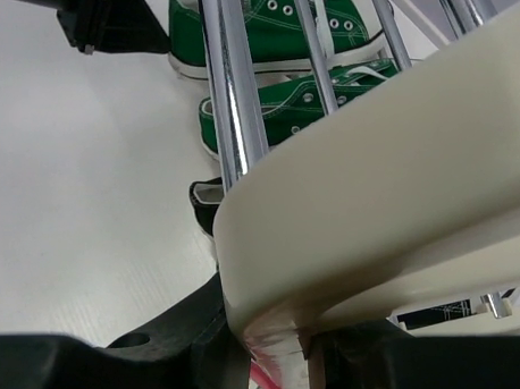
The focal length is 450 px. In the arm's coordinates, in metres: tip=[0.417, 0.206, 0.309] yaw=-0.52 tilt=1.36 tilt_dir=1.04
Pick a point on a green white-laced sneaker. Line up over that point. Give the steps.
Green white-laced sneaker: pixel (351, 35)
Spot straight below the gripper: (276, 368)
Gap right in the picture ≈ 0.072 m
Gap up in the picture ≈ 0.313 m
Picture right, in the arm's axes = (cos(yaw), sin(yaw)) = (cos(-0.52), sin(-0.52)) = (0.868, -0.497)
Picture up, in the arm's axes = (-sin(yaw), cos(yaw)) = (0.497, 0.868)
Move = gap right · picture right + gap up · picture up = 0.072 · (0.868, -0.497) + 0.313 · (0.497, 0.868) = (0.218, 0.236) m
New position = tip + move = (0.417, 0.206) + (0.218, 0.236) = (0.635, 0.442) m
Distance to move = √(0.218² + 0.236²) = 0.321 m
Lined up to begin with (within 0.02 m)? 0.321 ≥ 0.02, so no
